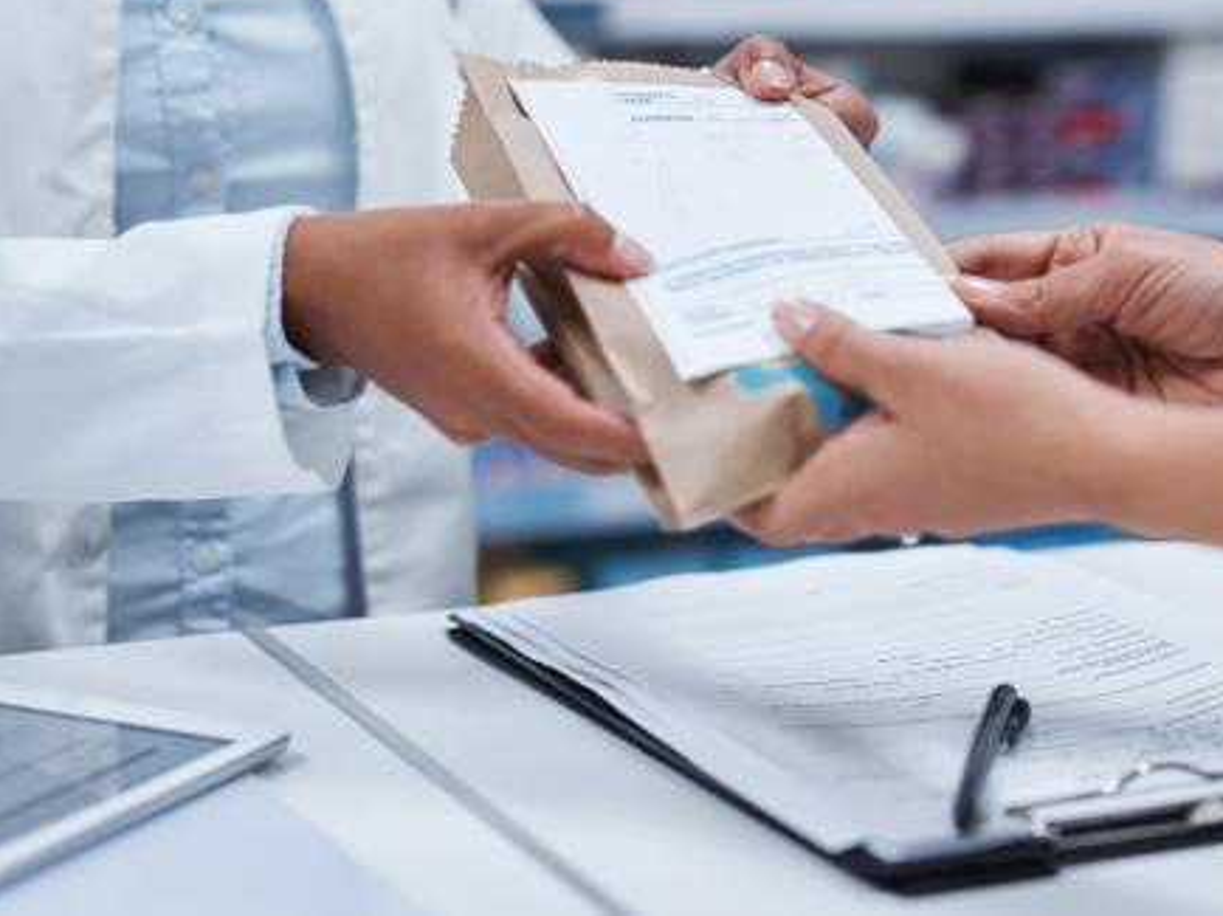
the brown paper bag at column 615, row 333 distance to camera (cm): 111.6
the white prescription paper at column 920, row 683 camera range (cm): 116.8
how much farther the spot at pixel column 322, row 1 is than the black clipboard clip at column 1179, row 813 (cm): 35.7
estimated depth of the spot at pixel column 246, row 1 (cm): 139.1
